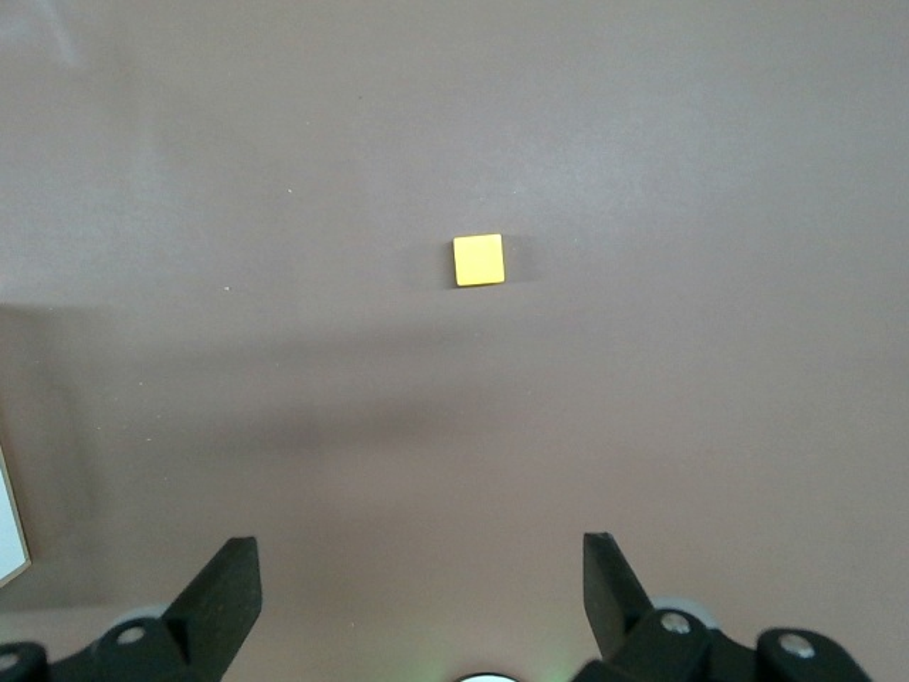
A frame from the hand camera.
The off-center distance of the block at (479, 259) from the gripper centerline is 0.037 meters to the right.
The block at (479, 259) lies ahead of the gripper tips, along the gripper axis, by 0.432 meters.
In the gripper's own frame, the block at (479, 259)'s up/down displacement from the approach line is 0.099 meters up.
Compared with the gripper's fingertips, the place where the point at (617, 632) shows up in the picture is lower.
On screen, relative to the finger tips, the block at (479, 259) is higher.
